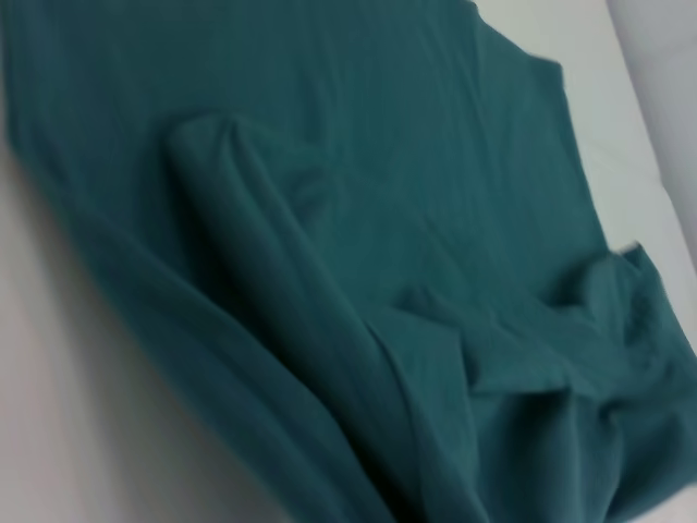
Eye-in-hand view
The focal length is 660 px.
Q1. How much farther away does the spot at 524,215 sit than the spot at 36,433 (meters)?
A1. around 0.298 meters

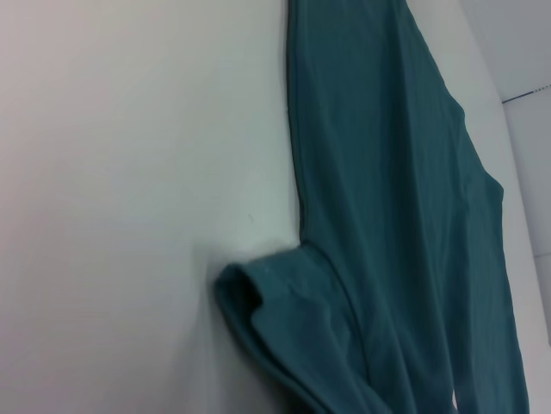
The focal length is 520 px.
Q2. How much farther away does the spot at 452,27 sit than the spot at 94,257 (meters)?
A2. around 0.713 meters

